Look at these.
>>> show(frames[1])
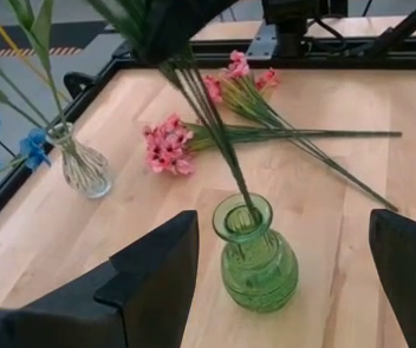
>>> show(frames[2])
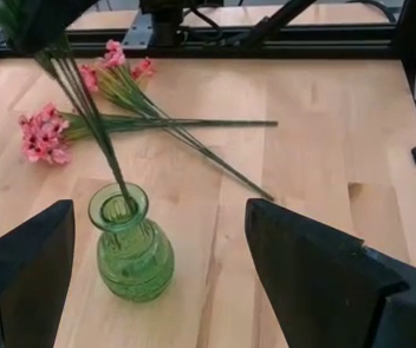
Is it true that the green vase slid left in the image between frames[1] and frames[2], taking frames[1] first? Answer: yes
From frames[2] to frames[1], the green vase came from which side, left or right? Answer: left
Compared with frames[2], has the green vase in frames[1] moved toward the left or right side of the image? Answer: right
